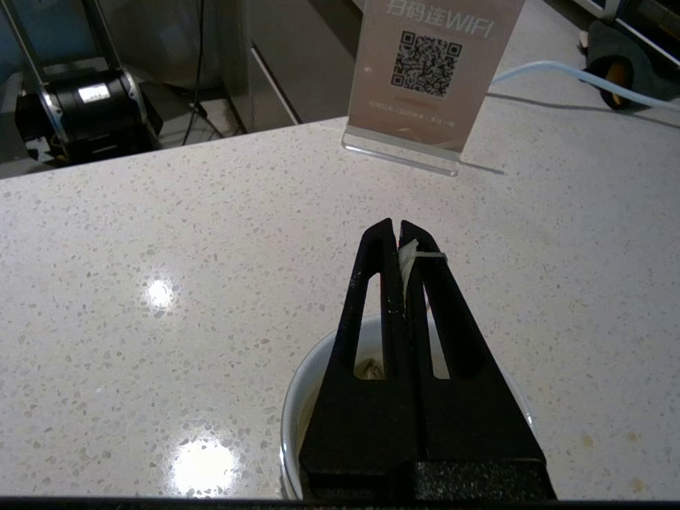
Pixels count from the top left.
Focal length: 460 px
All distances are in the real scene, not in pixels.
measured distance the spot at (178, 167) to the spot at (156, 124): 94.7cm
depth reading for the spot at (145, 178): 33.3cm
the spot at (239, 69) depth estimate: 134.2cm
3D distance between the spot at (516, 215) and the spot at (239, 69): 118.8cm
